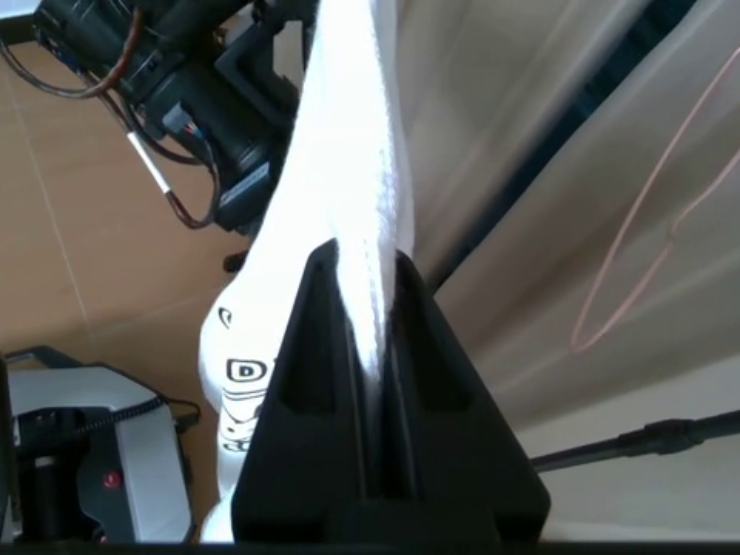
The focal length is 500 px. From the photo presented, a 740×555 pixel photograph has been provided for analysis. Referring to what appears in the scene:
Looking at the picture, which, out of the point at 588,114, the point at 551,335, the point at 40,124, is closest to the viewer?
the point at 588,114

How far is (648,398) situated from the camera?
83.8 cm

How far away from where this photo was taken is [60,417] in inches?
36.47

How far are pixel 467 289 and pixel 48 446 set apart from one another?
0.96 metres

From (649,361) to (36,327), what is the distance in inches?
50.55

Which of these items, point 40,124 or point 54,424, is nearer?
point 54,424

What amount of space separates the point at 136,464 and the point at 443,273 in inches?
32.23

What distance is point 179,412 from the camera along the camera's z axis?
3.617 feet

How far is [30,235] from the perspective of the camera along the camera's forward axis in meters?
1.22

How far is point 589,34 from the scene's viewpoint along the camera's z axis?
0.65 metres

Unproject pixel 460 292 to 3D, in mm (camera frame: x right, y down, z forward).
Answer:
(220, 36, 1269)

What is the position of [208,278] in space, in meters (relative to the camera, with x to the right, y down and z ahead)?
(-0.433, 0.002, 1.291)

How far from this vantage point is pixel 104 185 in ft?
4.36

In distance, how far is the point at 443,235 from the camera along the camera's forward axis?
1132mm

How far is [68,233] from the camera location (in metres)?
1.25

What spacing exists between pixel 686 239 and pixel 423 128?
529mm

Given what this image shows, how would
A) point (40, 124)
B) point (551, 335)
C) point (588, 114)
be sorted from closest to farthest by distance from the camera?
point (588, 114)
point (551, 335)
point (40, 124)

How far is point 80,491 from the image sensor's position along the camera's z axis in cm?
89.8

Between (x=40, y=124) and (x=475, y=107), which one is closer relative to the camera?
(x=475, y=107)

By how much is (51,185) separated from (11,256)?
0.23 meters

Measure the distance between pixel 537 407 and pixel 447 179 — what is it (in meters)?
0.55

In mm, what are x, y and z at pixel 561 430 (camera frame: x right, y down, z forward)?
(404, 326, 1093)

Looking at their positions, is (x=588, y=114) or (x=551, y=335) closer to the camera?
(x=588, y=114)
